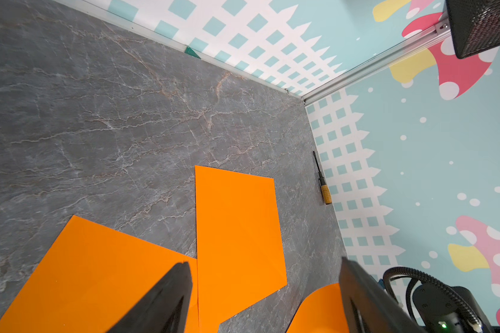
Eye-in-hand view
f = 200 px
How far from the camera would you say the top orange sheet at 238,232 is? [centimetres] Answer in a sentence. The top orange sheet at 238,232 sits about 31.4 centimetres away.
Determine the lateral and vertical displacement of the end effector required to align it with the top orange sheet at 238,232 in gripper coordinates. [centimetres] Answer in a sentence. In the end effector's frame, pointing the fingers straight at the top orange sheet at 238,232 calls for a shift of 3.7 centimetres left and 14.6 centimetres down.
